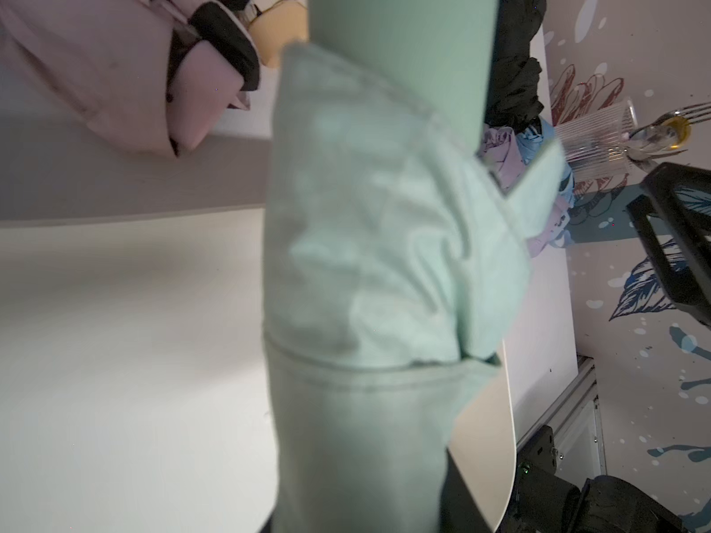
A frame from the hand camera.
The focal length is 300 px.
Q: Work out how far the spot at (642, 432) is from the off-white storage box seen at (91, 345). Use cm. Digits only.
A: 80.2
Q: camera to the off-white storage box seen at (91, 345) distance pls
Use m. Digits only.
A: 0.164
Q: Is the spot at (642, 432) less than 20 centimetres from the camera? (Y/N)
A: N
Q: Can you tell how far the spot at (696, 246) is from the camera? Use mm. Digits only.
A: 143
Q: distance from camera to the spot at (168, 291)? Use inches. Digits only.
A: 7.2
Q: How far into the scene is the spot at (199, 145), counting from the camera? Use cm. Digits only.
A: 19.4
